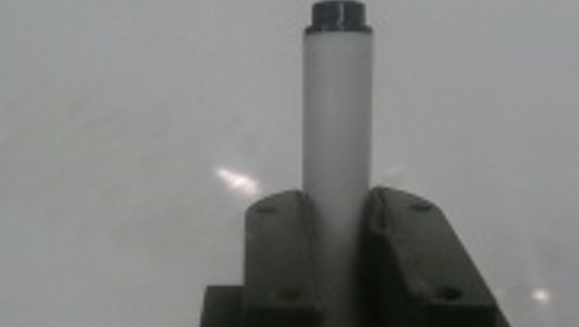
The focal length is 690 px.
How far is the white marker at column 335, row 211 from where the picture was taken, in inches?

In camera coordinates, the white marker at column 335, row 211 has a depth of 4.1 inches.

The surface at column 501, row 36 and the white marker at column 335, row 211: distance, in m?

Measured point to point, the surface at column 501, row 36 and the white marker at column 335, row 211 are 0.108 metres apart.

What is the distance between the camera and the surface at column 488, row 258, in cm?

The surface at column 488, row 258 lies at roughly 17.4 centimetres from the camera.

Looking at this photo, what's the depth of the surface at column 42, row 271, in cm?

The depth of the surface at column 42, row 271 is 22.2 centimetres.

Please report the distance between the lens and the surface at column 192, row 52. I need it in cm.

The surface at column 192, row 52 appears at a camera distance of 22.7 centimetres.

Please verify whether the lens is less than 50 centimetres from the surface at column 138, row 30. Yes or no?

Yes

